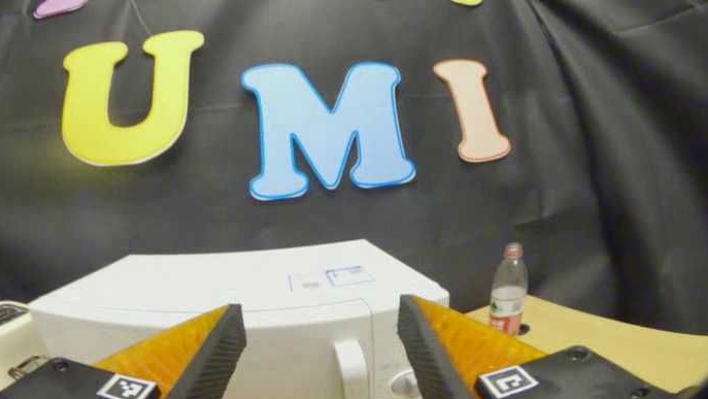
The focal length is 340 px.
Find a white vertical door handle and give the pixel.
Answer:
[352,391]

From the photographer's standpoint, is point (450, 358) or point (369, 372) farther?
point (369, 372)

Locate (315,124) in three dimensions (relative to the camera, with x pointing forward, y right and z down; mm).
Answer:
(660, -77, -176)

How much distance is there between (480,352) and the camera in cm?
10.0

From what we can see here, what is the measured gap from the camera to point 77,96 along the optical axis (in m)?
0.488

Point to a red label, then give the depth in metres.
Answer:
(504, 322), 0.493 metres

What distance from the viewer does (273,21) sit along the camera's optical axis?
64.3 centimetres

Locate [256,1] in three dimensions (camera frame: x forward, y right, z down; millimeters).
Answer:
(632, -225, -536)

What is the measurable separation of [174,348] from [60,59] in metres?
0.831

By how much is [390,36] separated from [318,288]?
27.61 inches

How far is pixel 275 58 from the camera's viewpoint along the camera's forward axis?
0.641m

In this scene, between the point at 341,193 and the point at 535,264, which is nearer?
the point at 341,193

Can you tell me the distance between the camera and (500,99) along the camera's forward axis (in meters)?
0.819

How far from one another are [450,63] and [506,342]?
84.1cm

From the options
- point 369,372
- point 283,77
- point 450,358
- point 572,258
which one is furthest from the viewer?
point 572,258

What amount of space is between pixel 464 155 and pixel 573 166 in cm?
41.4

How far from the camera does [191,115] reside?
0.582 metres

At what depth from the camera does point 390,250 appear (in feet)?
2.275

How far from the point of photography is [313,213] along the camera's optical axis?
2.143ft
